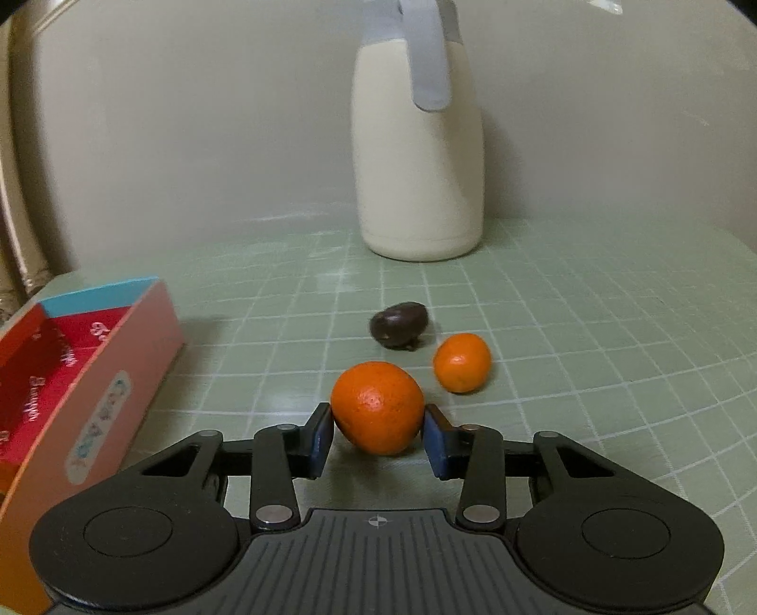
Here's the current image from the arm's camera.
Which object, the orange or the table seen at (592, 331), has more distance to the camera? Use a full sentence.
In this photo, of the orange and the table, the more distant one is the table.
Estimate how far from the lens the dark fruit is. Use a full sentence.
The dark fruit appears at a camera distance of 20.9 cm.
Depth of the cream jug from the viewer? Use a full sentence.
From the lens, the cream jug is about 26.8 cm away.
The dark fruit — how wide is it in reality? Use a full sentence.
The estimated width of the dark fruit is 3.6 cm.
Tell me how far it is between the table and the box seen at (109, 379). Use a full sentence.
The direct distance between the table and the box works out to 30.7 cm.
